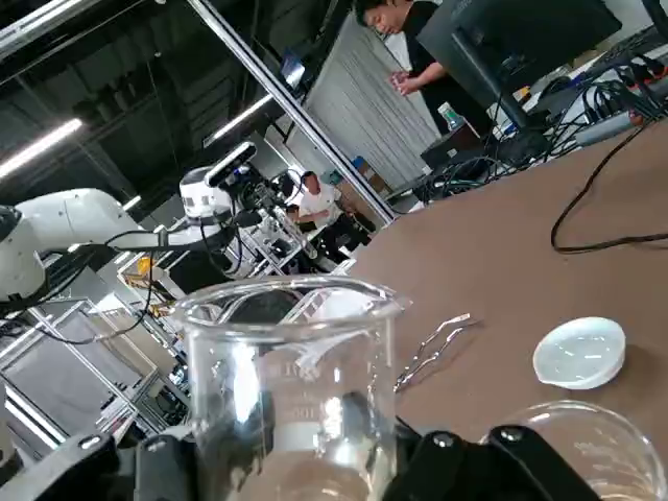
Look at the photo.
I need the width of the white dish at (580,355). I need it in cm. 6.3 cm
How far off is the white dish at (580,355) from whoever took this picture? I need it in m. 0.296 m
